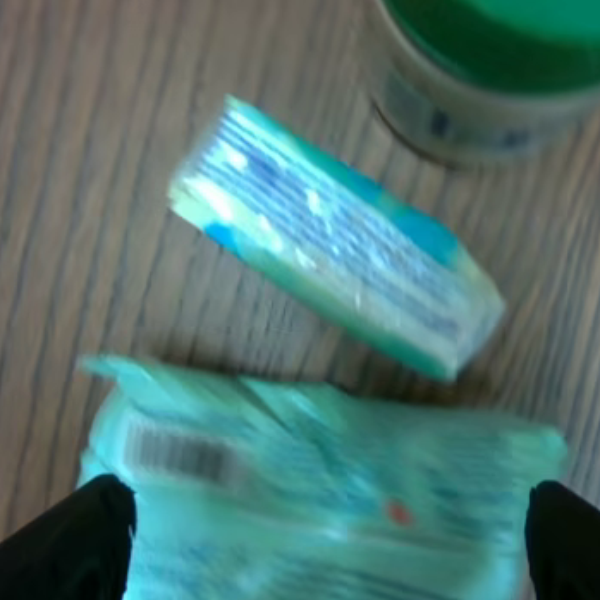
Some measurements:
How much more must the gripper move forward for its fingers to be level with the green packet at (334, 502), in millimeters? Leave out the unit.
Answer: 42
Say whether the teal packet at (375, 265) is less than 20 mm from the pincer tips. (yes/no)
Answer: no
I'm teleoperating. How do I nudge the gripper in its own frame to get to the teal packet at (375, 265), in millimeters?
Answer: right by 7; up by 28; forward by 42
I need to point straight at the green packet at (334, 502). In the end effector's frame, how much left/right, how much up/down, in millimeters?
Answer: left by 2; down by 39
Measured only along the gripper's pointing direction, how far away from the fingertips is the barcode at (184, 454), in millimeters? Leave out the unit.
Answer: 46
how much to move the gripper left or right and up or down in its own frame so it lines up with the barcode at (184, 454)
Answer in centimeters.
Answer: left by 4.2; down by 2.7
